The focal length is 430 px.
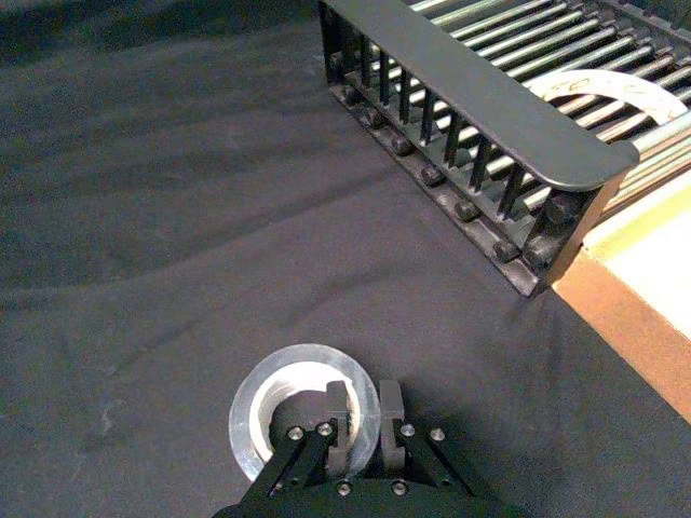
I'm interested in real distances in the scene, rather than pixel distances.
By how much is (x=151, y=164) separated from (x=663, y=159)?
0.962ft

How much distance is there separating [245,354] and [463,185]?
0.476 feet

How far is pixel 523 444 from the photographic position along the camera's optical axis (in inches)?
6.94

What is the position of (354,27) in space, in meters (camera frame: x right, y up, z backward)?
(0.003, 0.119, -0.210)

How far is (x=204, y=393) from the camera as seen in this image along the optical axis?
19.9 cm

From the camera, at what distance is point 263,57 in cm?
35.6

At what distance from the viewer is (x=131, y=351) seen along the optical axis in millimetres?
215

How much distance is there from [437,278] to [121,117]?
0.27 m

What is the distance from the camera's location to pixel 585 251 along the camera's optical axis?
18.5 centimetres

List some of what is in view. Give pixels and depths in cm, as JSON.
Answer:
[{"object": "silver tape", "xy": [283, 401], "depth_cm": 19.0}]

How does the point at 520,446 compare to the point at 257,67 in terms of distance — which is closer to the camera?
the point at 520,446

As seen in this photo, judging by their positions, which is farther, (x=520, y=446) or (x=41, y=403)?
(x=41, y=403)

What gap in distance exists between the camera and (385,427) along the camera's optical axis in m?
0.16

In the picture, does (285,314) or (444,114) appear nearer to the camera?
(285,314)

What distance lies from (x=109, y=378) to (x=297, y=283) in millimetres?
103

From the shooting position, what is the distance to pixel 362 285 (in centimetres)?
22.5

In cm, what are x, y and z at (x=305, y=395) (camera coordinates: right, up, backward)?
(-1.9, -5.8, -19.1)

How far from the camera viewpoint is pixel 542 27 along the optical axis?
32.4 cm
